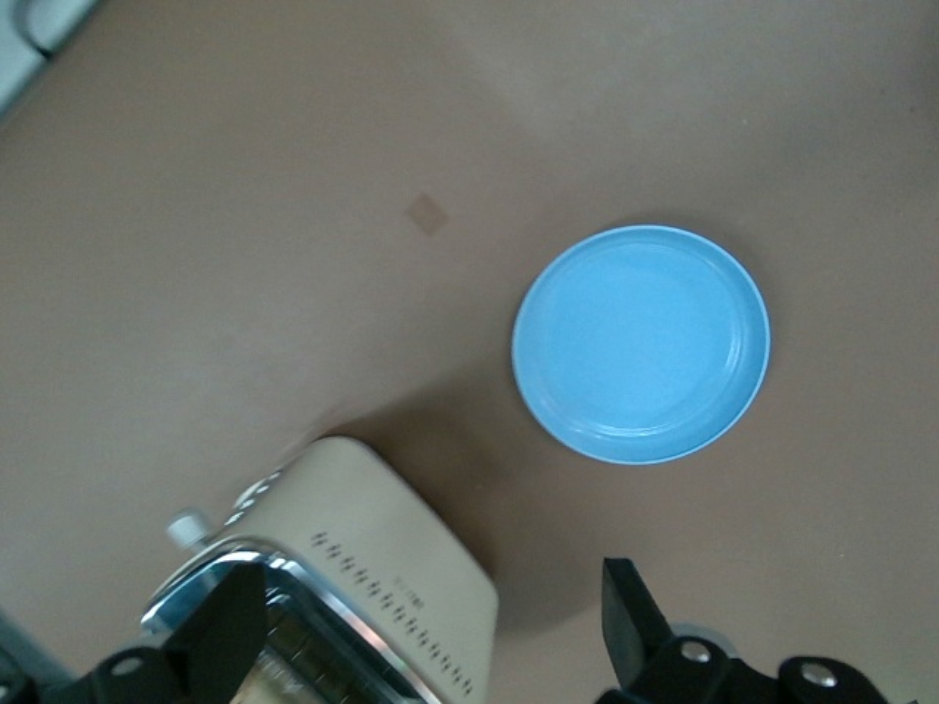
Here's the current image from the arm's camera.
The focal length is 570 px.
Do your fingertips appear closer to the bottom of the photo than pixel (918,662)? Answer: no
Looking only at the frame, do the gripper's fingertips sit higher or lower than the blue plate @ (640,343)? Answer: lower
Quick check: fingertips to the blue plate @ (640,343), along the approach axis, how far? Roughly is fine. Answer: 31 cm
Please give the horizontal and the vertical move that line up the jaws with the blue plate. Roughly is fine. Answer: 15 cm to the right, 5 cm up
